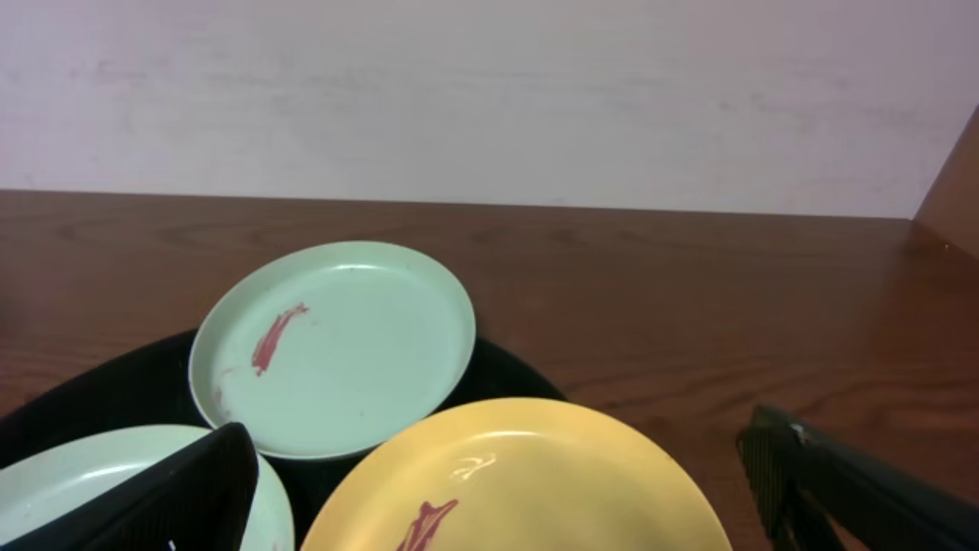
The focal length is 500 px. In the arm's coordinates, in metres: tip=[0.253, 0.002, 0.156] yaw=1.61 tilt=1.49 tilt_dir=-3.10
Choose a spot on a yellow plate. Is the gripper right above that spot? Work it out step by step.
Yellow plate: at (520, 482)
Spot straight below the gripper: below the picture
Gap right in the picture ≈ 0.022 m
Gap up in the picture ≈ 0.102 m
Picture right, in the arm's axes = (cos(yaw), sin(yaw)) = (cos(1.61), sin(1.61)) = (-0.039, 0.999)
Picture up, in the arm's axes = (-sin(yaw), cos(yaw)) = (-0.999, -0.039)
Move = gap right * picture right + gap up * picture up = 0.022 * (-0.039, 0.999) + 0.102 * (-0.999, -0.039) = (-0.103, 0.018) m
Goal = tip + move = (0.253, 0.002) + (-0.103, 0.018) = (0.150, 0.020) m
Distance to move = sqrt((-0.103)^2 + 0.018^2) = 0.105 m
Lined up (within 0.02 m)? 0.105 >= 0.02, so no
